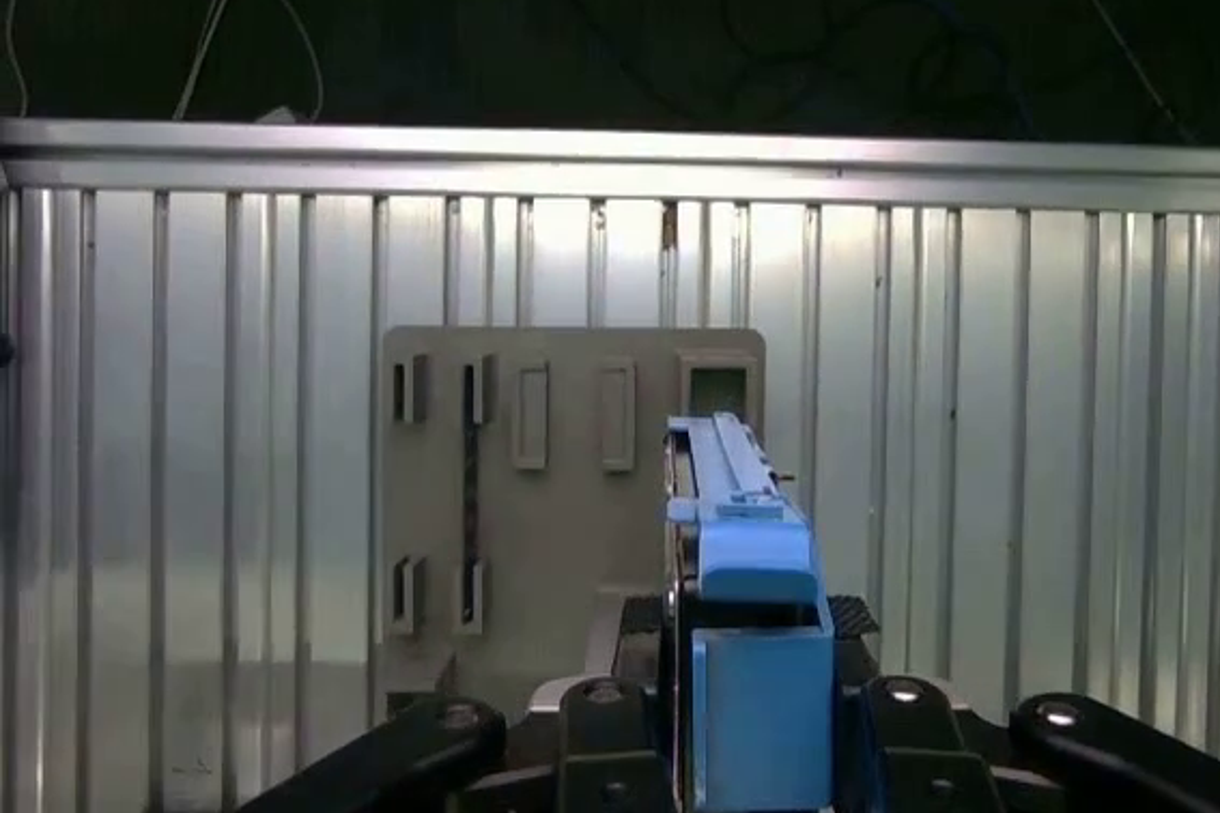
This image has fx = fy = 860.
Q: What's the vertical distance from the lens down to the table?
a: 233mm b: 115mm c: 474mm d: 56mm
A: c
